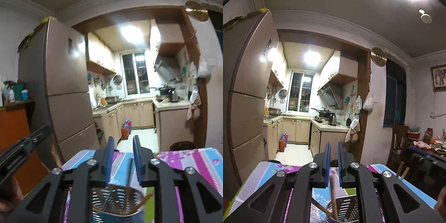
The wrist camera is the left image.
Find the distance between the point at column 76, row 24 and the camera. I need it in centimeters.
Close to 127.3cm.

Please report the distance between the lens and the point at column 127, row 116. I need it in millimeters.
Around 3056mm.

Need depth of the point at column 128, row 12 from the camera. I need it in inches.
About 41.5in from the camera.

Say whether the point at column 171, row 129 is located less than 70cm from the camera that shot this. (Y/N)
N

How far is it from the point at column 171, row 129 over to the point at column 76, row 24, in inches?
79.9in

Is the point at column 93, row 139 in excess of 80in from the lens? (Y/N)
N

